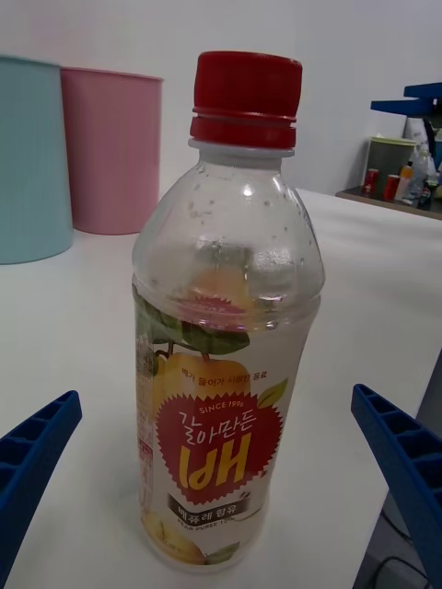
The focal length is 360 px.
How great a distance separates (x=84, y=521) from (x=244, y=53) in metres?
0.21

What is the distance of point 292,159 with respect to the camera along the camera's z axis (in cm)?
117.7

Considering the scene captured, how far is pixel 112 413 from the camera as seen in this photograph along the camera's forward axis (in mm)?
246

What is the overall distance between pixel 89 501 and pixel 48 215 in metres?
0.36

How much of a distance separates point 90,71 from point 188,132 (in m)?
0.36

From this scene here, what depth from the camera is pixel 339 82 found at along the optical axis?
1218 millimetres

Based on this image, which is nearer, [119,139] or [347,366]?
[347,366]

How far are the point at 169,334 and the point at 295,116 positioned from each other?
73mm

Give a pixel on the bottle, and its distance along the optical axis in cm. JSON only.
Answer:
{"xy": [226, 369], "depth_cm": 11.2}

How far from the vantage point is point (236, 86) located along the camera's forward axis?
92 mm

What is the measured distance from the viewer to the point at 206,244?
0.335 ft

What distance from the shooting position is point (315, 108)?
3.841 ft

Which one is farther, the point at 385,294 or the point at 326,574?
the point at 385,294

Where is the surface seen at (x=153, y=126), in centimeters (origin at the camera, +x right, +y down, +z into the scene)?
(-9.7, -24.9, 52.8)

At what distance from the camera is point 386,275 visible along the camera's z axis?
1.641 ft

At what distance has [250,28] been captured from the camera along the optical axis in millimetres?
819

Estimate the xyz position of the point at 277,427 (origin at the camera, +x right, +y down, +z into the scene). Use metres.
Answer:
(0.022, 0.050, 0.136)

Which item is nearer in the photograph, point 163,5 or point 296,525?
point 296,525
